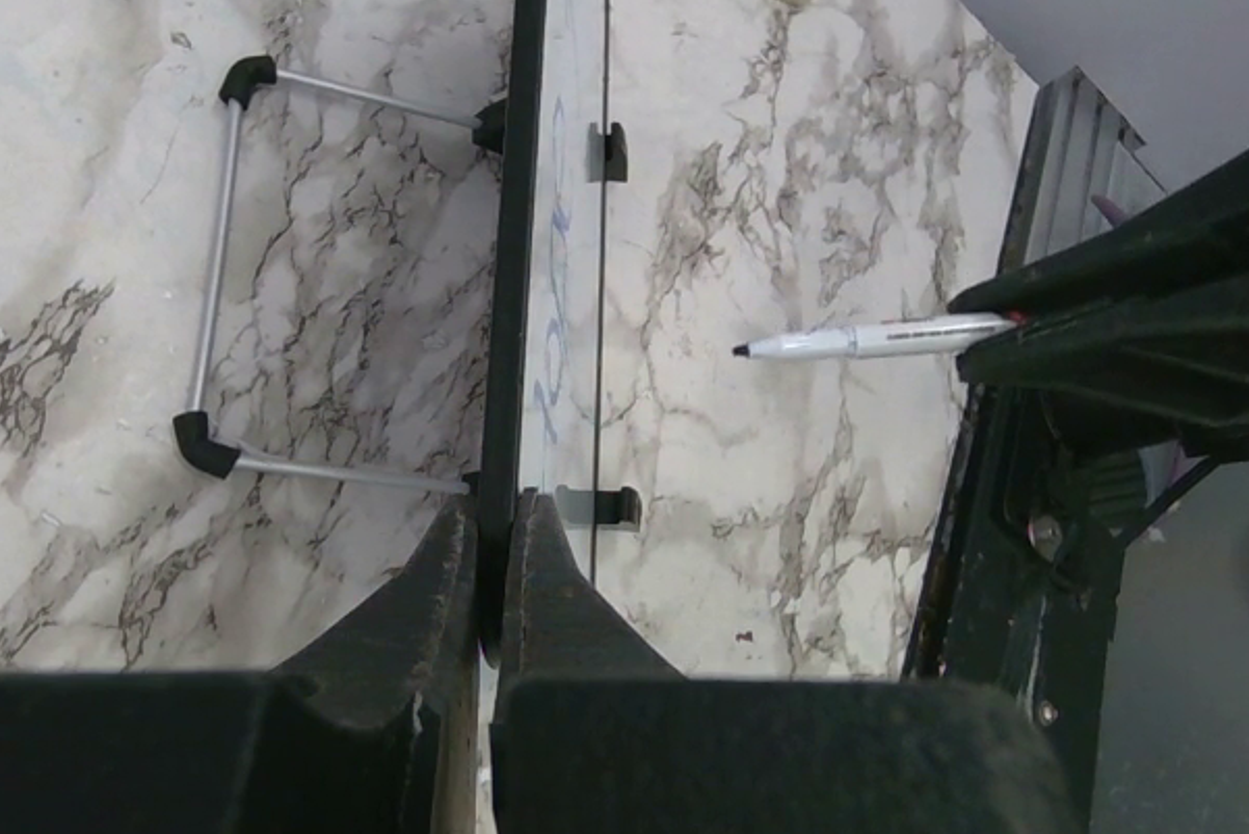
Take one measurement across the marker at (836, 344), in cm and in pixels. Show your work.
Real size ~ 7.5 cm
Opposite edges: (738, 355), (1013, 327)
Apparent size = sqrt((1013 - 738)**2 + (355 - 327)**2) = 276 px
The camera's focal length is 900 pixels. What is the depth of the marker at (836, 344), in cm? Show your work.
Depth = focal length * real size / apparent size = 900 * 7.5 / 276 = 24.5 cm
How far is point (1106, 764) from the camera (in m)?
0.487
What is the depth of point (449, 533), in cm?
12.1
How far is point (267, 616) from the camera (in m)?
0.293
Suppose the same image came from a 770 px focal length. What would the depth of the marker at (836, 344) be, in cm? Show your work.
Depth = focal length * real size / apparent size = 770 * 7.5 / 276 = 20.9 cm
